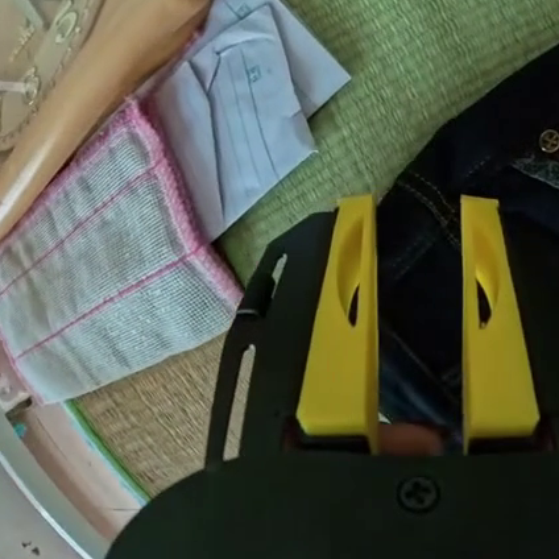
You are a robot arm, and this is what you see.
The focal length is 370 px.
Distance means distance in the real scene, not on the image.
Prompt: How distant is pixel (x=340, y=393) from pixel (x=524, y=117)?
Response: Somewhere around 14.3 centimeters.

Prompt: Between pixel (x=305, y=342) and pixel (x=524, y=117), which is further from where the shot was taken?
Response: I'd go with pixel (x=524, y=117).

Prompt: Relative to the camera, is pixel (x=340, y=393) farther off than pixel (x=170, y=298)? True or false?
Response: False

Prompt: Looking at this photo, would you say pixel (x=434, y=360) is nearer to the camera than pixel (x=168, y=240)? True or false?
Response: True

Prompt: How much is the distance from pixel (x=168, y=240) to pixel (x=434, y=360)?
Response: About 15.9 centimeters, straight-line.

